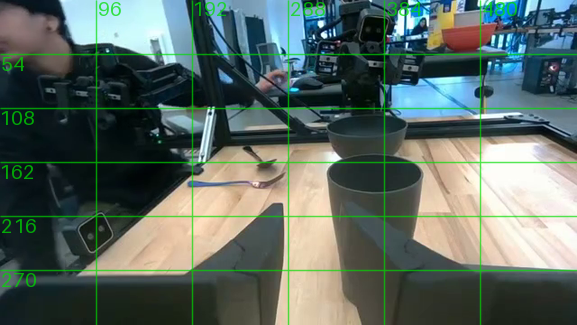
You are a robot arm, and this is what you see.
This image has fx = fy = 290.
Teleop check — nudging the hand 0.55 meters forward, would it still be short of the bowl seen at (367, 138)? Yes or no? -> no
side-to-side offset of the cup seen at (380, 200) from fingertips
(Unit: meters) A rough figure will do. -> I'd say 0.06 meters to the right.
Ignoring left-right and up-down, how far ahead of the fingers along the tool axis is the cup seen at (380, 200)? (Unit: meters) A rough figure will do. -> Roughly 0.10 meters ahead of the tips.
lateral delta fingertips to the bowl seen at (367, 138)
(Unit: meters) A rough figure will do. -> Just about 0.13 meters to the right.
